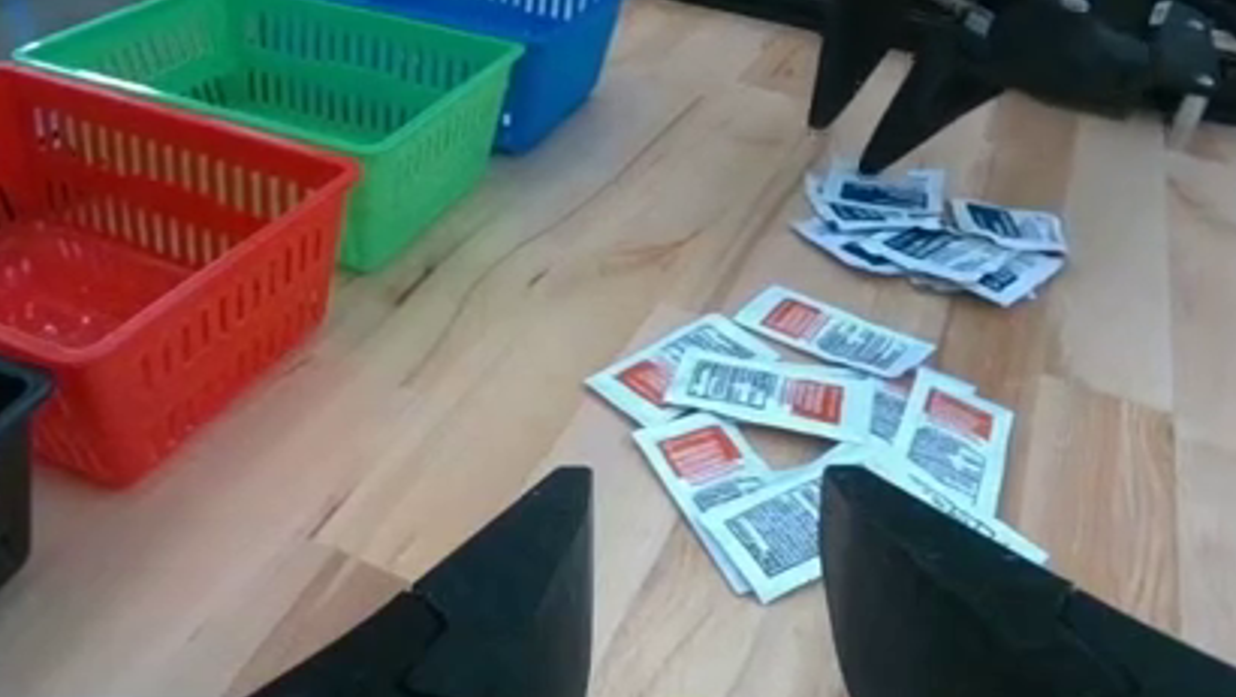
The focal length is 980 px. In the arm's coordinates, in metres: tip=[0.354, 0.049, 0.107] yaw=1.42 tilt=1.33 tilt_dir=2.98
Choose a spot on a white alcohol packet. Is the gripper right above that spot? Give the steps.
White alcohol packet: at (782, 312)
Where the gripper would land: below the picture
Gap right in the picture: about 0.051 m
Gap up in the picture: about 0.218 m
Picture right, in the arm's axes = (cos(yaw), sin(yaw)) = (cos(1.42), sin(1.42)) = (0.150, 0.989)
Picture up, in the arm's axes = (-sin(yaw), cos(yaw)) = (-0.989, 0.150)
Move = gap right * picture right + gap up * picture up = 0.051 * (0.150, 0.989) + 0.218 * (-0.989, 0.150) = (-0.208, 0.083) m
New position = tip + move = (0.354, 0.049) + (-0.208, 0.083) = (0.146, 0.132) m
Distance to move = sqrt((-0.208)^2 + 0.083^2) = 0.224 m
Lined up (within 0.02 m)? 0.224 >= 0.02, so no
